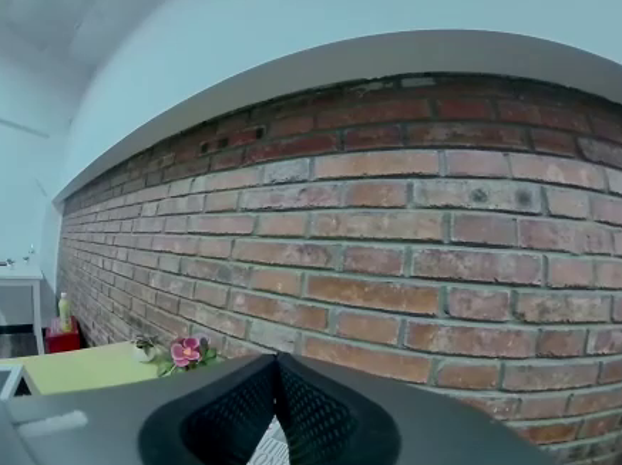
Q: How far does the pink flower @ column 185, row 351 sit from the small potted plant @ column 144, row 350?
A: 0.202 m
